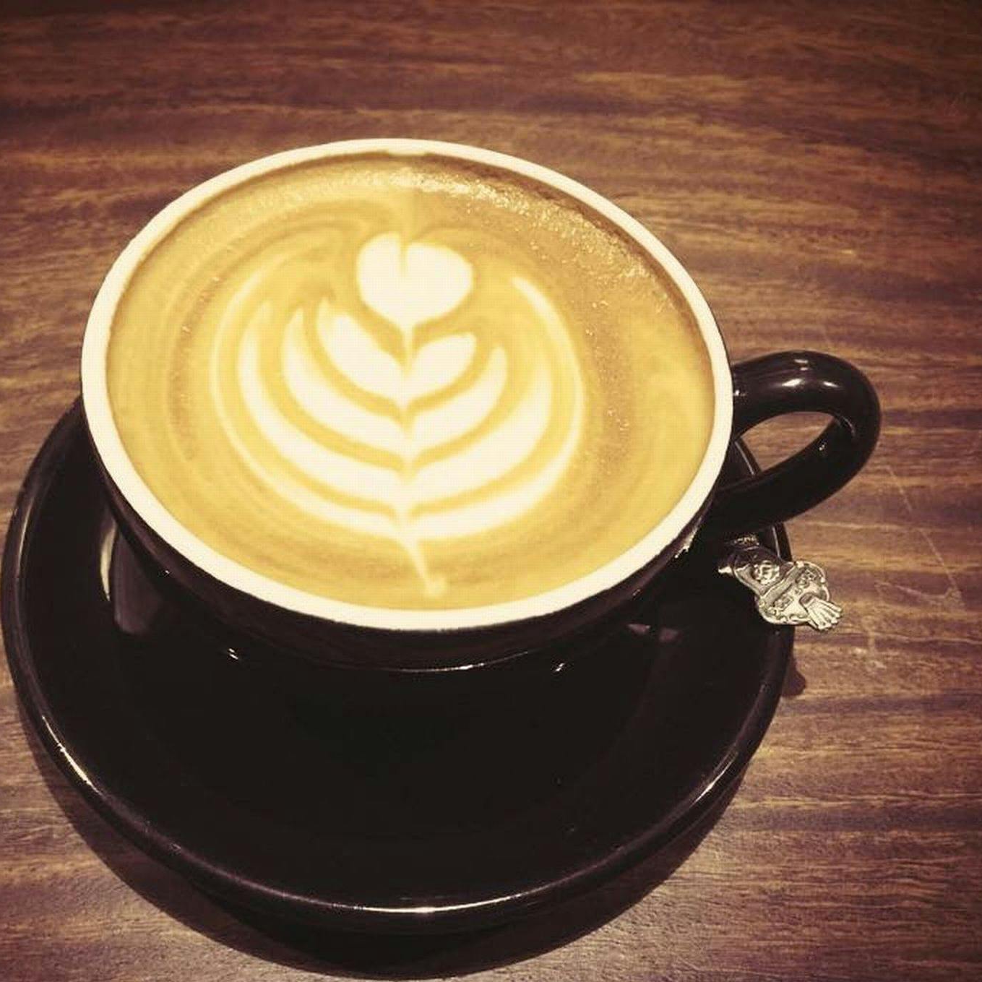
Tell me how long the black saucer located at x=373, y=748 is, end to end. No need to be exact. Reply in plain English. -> It comes to about 127mm.
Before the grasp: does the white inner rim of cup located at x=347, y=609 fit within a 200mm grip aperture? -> yes
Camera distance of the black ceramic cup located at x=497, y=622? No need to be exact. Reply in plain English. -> The depth is 277mm.
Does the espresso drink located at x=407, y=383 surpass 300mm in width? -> no
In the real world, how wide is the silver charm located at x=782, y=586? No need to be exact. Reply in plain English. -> I'd estimate 12mm.
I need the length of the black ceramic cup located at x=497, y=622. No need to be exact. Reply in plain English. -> I'd guess 125mm.
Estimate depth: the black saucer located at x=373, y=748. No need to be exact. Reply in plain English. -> 317mm, roughly.
